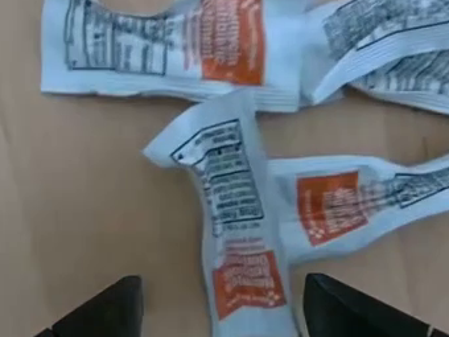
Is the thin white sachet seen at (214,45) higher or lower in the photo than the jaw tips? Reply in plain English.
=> In the photo, the thin white sachet seen at (214,45) appears higher than the jaw tips.
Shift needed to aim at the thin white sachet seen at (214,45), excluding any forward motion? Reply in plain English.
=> 0.002 meters to the left and 0.058 meters up to line up with the thin white sachet seen at (214,45).
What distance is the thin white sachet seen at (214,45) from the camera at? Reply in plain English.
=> Close to 0.099 meters.
